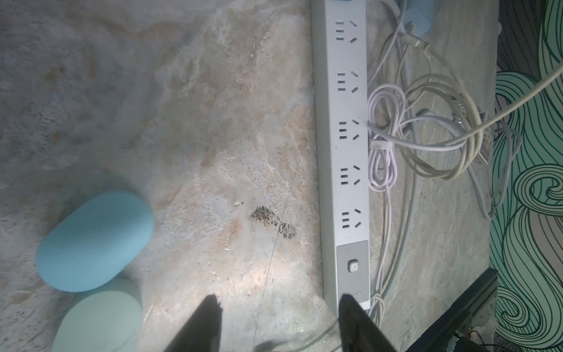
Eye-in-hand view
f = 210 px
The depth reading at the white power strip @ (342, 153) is 0.21 m.
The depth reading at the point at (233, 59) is 0.18 m.
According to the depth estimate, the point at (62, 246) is 0.11 m from the camera.
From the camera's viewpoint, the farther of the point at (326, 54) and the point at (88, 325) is the point at (326, 54).
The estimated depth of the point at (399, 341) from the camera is 0.34 m.
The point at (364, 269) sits 0.23 m from the camera.
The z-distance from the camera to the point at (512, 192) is 0.56 m.
